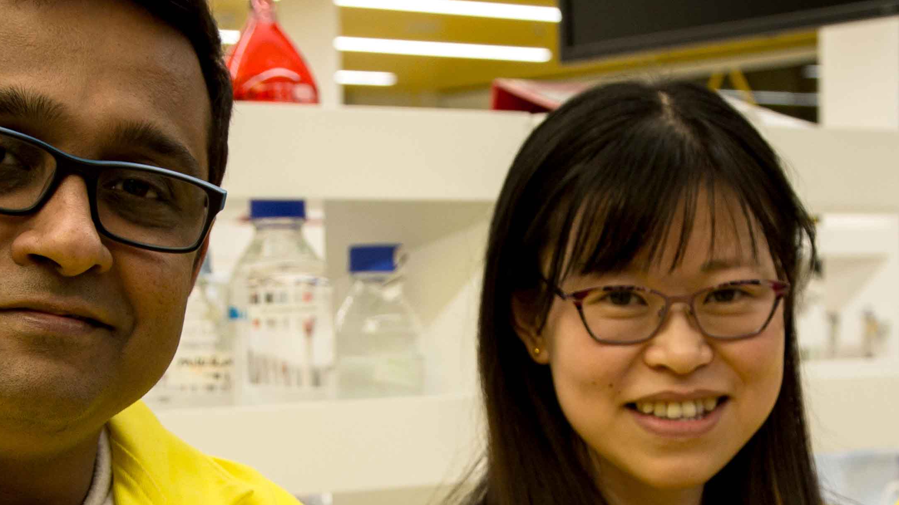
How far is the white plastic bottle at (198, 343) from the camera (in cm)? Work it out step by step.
Opposite edges: (211, 254), (150, 402)
Actual size ≈ 20.7 cm
Size in pixels = √((211 - 150)² + (402 - 254)²) = 160 px
Focal length ≈ 1560 px
Distance = focal length · actual size / size in pixels = 1560 · 20.7 / 160 = 201.8 cm
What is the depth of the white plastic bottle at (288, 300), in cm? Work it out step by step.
Opposite edges: (273, 199), (287, 400)
Actual size ≈ 27.1 cm
Size in pixels = √((287 - 273)² + (400 - 199)²) = 201 px
Distance = focal length · actual size / size in pixels = 1560 · 27.1 / 201 = 210.3 cm
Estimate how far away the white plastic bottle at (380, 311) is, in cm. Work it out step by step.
Opposite edges: (375, 244), (381, 397)
Actual size ≈ 22.3 cm
Size in pixels = √((381 - 375)² + (397 - 244)²) = 153 px
Distance = focal length · actual size / size in pixels = 1560 · 22.3 / 153 = 227.4 cm
